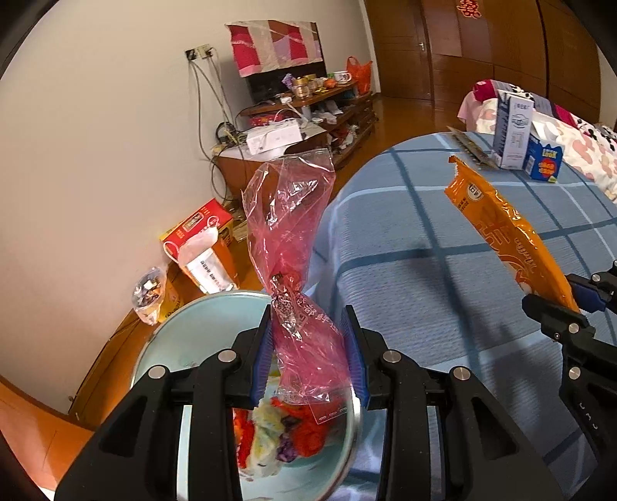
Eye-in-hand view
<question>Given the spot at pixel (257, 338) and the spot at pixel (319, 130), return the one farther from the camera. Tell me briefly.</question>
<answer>The spot at pixel (319, 130) is the farther one.</answer>
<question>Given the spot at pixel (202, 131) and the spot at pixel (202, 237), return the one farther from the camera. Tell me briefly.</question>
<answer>The spot at pixel (202, 131) is the farther one.</answer>
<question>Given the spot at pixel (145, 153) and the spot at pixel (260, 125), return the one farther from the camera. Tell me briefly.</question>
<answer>The spot at pixel (260, 125) is the farther one.</answer>
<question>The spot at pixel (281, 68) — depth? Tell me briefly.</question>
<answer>It's 115.3 cm away.</answer>
